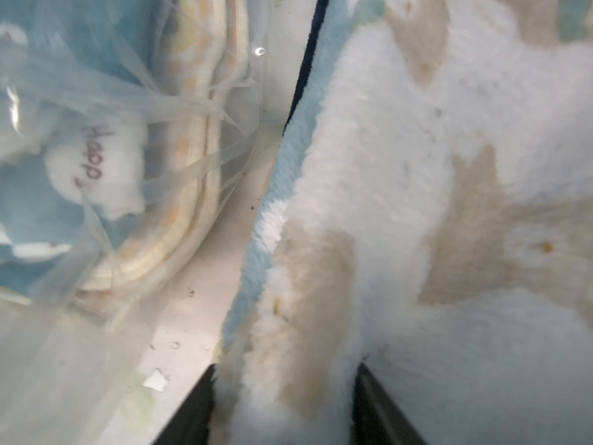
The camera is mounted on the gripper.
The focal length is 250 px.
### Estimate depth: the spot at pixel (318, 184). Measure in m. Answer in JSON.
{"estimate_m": 0.078}

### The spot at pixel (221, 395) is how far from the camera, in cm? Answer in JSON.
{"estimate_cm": 7.5}

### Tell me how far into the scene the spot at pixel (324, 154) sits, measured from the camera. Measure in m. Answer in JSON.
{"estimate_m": 0.078}

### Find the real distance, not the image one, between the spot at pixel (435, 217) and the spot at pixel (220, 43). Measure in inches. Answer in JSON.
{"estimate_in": 9.0}

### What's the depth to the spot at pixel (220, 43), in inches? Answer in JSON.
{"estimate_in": 8.8}

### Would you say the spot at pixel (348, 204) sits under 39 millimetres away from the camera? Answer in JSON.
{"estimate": false}

